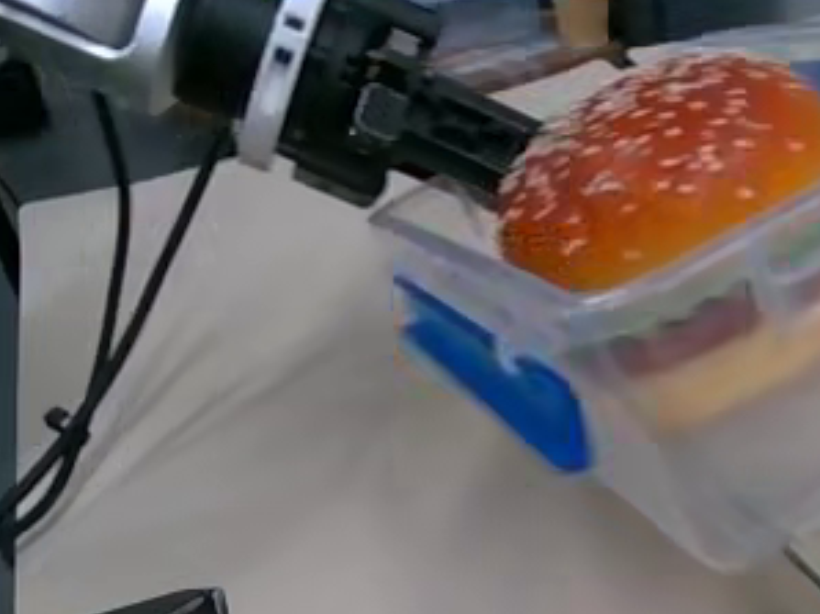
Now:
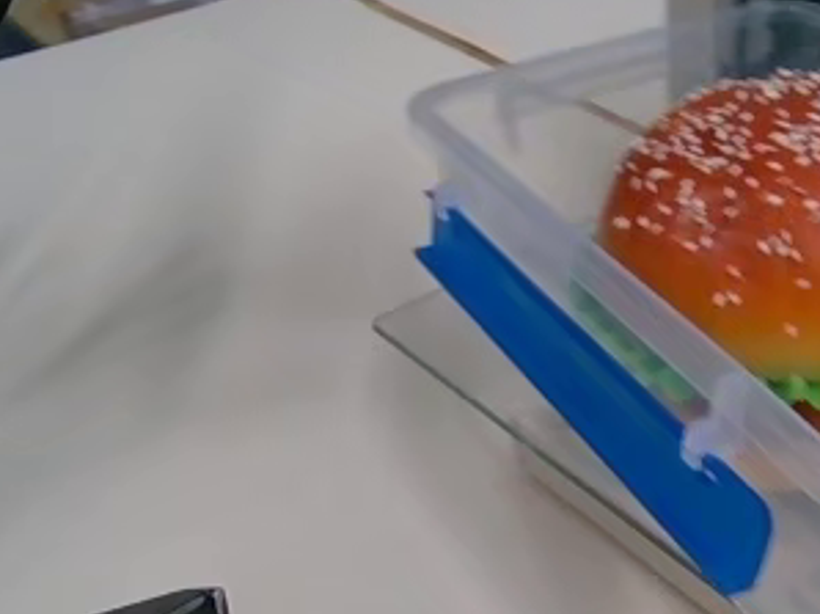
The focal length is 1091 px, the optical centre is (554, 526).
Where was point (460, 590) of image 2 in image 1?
out of view
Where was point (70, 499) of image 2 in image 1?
[311, 592]
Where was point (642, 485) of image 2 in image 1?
moved
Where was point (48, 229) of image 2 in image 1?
[329, 310]
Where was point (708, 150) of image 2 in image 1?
moved
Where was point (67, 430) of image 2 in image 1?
[318, 519]
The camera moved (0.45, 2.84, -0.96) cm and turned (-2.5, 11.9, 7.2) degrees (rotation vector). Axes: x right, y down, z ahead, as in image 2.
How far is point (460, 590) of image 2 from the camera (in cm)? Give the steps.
Same point in image 1: out of view, so can't triangulate
Depth ≈ 28.9 cm
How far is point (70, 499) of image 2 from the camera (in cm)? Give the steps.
Same point in image 1: (311, 592)
Lens distortion: small
Corrected for the turn = (311, 592) rotated by (2.5, -11.9, -7.2) degrees = (68, 594)
Parallax in y = 594 - 499 = 95 px
Pixels from centre = 594 - 526 = 68 px
Depth = (focal length × move down - pixels from centre × move ahead) / parallax = (1091 × 2.84 - 68 × (-0.96)) / 95 = (3098.44 - (-65.28)) / 95 = 3163.72 / 95 = 33.3 cm
